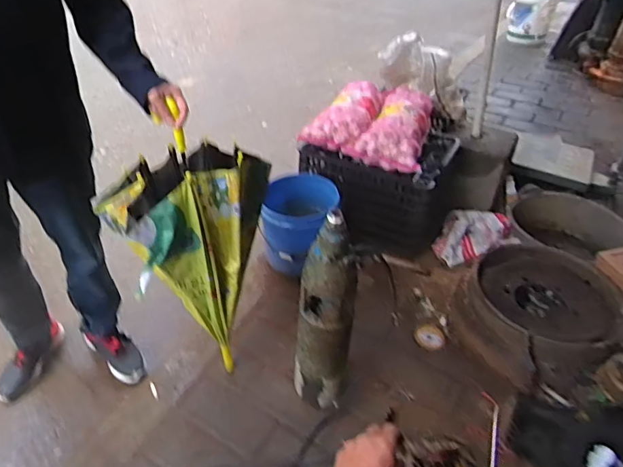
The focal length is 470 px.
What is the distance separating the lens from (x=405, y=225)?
1679 millimetres

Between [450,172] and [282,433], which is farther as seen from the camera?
[450,172]

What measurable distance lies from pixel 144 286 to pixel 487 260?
1.12m

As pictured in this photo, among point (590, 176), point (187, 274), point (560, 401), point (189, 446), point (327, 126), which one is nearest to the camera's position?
point (187, 274)

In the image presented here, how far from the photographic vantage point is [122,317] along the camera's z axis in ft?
5.25

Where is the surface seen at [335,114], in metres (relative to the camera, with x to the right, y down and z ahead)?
(0.080, -0.427, 1.705)

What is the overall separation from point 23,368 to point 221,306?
780 millimetres

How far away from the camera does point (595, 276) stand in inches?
59.91

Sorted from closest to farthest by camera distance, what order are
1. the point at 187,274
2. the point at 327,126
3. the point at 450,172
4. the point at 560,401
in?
1. the point at 187,274
2. the point at 560,401
3. the point at 327,126
4. the point at 450,172

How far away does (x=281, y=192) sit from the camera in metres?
1.67

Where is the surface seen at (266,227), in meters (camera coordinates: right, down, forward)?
(-0.152, -0.020, 1.566)

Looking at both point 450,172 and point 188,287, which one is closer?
point 188,287

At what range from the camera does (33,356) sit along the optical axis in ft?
4.76

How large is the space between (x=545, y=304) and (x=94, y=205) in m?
1.35

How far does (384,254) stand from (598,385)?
70.9 centimetres

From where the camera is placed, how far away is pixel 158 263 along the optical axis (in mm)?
1008

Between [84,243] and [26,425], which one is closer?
[84,243]

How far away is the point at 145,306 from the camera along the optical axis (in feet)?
5.34

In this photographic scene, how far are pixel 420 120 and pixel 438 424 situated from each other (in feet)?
3.26

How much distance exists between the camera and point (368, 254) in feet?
5.66

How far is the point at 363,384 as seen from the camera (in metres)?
1.36

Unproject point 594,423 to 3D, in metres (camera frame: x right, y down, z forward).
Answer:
(0.678, 0.459, 1.253)

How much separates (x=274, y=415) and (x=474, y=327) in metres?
0.63
